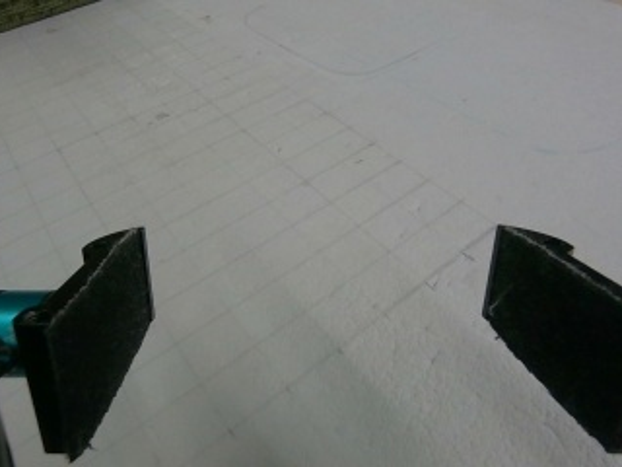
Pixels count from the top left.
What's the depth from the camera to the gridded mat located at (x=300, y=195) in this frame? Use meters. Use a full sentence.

In this image, the depth of the gridded mat located at (x=300, y=195) is roughly 0.210 meters.

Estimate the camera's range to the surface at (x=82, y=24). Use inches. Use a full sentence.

The estimated depth of the surface at (x=82, y=24) from the camera is 13.8 inches.

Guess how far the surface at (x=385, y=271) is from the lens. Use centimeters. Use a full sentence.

The surface at (x=385, y=271) appears at a camera distance of 18.0 centimeters.

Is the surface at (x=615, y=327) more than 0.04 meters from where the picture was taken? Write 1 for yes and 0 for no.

1

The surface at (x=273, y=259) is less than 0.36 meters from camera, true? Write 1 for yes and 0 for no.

1

